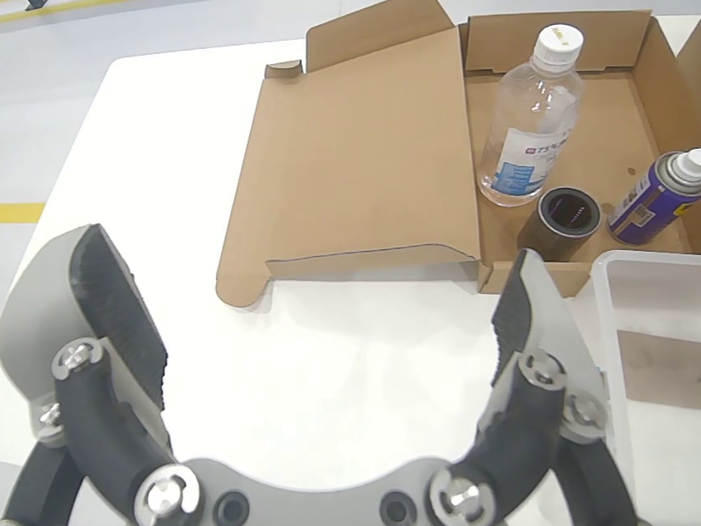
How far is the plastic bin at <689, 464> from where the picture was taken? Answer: approximately 289mm
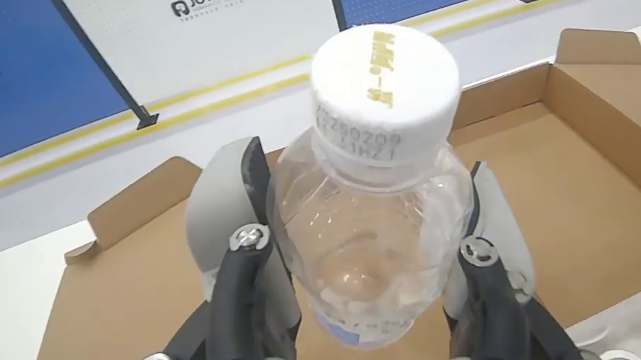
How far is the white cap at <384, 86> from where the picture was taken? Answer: approximately 77mm
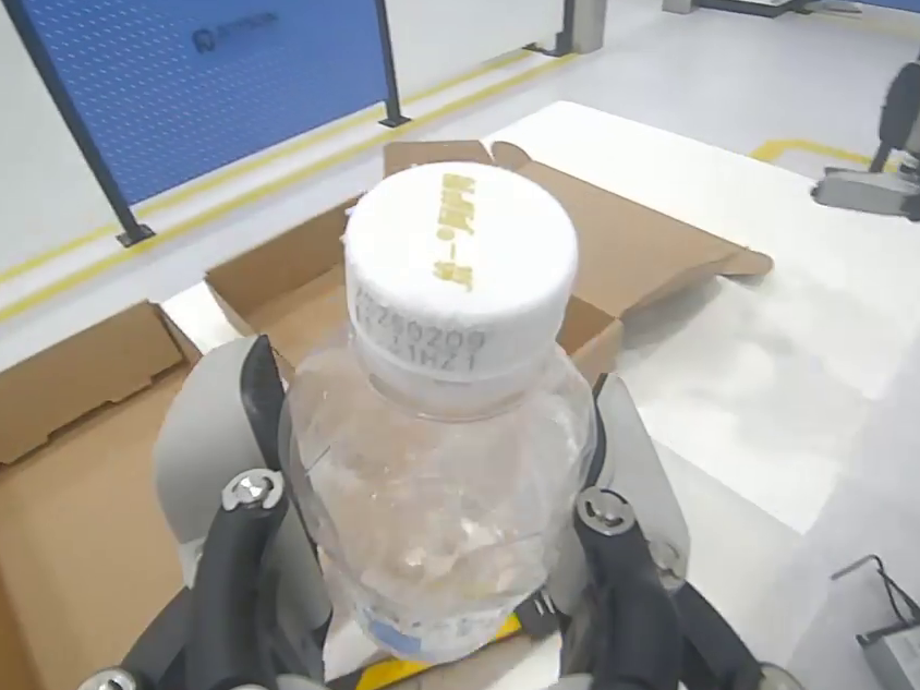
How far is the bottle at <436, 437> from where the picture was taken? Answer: approximately 92mm
